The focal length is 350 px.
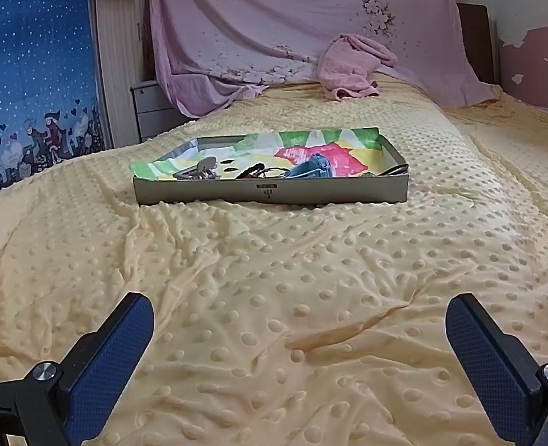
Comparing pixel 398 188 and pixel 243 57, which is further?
pixel 243 57

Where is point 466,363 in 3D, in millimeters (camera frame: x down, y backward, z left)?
(43, -87, -56)

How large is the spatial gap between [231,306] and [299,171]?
9.89 inches

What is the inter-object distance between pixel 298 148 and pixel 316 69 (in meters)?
1.028

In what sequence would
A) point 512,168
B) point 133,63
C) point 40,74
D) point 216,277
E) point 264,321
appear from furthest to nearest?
1. point 133,63
2. point 40,74
3. point 512,168
4. point 216,277
5. point 264,321

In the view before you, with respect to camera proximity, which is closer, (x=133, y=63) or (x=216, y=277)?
(x=216, y=277)

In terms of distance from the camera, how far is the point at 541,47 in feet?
3.409

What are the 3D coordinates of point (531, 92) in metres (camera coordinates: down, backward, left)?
(-0.585, -1.218, -1.184)

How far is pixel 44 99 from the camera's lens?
0.980m

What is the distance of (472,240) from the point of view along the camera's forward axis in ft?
0.929

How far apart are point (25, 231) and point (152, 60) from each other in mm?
1609

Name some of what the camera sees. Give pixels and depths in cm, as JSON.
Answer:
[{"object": "shallow tray", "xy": [271, 192], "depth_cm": 40.2}]

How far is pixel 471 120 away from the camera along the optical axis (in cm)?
104.8

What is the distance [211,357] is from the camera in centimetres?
19.9

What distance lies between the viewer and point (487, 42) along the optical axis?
4.806 feet

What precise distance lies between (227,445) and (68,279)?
0.757 feet

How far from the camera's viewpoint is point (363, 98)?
1149 millimetres

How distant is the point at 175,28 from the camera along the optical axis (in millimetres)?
1550
